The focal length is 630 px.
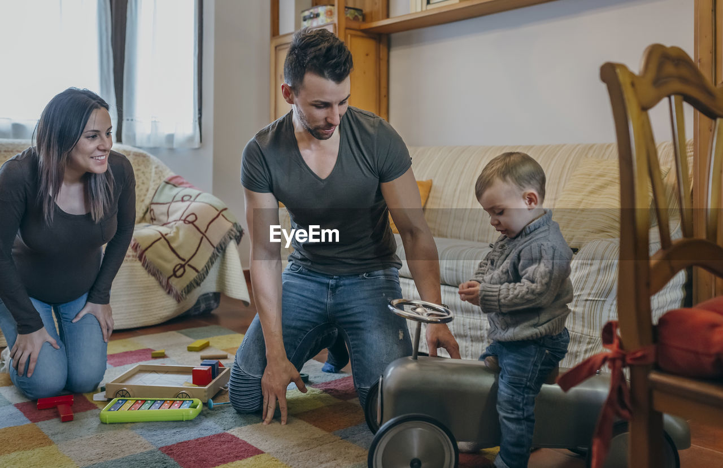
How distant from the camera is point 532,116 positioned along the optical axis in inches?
132

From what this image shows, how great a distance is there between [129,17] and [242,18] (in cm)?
77

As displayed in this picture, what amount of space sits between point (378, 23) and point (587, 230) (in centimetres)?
214

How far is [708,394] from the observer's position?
742mm

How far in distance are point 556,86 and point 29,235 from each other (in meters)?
2.52

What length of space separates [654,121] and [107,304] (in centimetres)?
241

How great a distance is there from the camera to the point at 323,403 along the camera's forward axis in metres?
1.89

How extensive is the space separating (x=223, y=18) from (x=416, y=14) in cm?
140

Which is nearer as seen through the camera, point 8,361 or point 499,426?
point 499,426

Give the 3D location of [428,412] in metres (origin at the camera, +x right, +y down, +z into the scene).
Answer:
(0.14, 0.38, 1.35)

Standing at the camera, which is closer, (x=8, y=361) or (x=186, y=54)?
(x=8, y=361)

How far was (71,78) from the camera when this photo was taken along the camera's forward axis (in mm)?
3717

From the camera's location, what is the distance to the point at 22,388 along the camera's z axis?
1892mm

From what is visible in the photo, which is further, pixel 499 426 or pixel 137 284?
pixel 137 284

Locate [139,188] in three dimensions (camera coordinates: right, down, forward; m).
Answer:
(-1.20, -0.25, 3.41)

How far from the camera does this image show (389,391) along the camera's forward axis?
53.5 inches

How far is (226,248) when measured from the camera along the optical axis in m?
3.09

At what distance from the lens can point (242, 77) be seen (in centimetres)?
439

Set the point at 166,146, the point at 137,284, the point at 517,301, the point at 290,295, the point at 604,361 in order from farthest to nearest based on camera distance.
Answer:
1. the point at 166,146
2. the point at 137,284
3. the point at 290,295
4. the point at 517,301
5. the point at 604,361

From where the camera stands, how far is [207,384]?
1926 millimetres

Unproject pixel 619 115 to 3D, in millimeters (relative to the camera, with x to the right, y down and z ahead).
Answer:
(310, -143, 759)

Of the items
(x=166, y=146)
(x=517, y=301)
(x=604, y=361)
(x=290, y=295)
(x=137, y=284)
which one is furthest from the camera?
(x=166, y=146)

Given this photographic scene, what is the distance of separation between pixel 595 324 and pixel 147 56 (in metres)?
3.23
